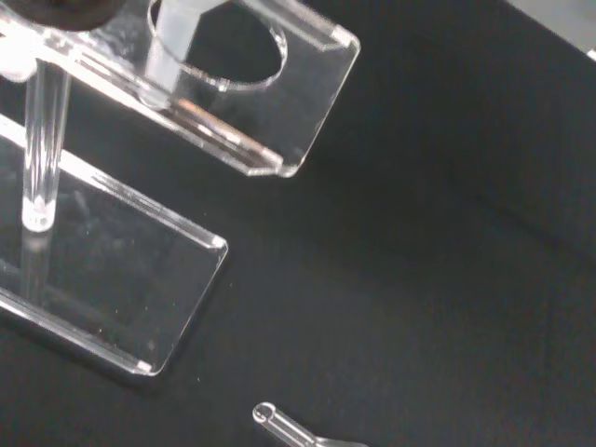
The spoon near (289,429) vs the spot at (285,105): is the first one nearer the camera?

no

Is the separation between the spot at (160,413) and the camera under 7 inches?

no

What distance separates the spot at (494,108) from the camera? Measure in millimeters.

around 564 millimeters

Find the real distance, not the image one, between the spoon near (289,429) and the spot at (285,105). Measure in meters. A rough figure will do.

around 0.20 meters

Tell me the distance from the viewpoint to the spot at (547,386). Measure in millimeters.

around 412 millimeters

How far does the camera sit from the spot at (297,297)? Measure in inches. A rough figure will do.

around 14 inches

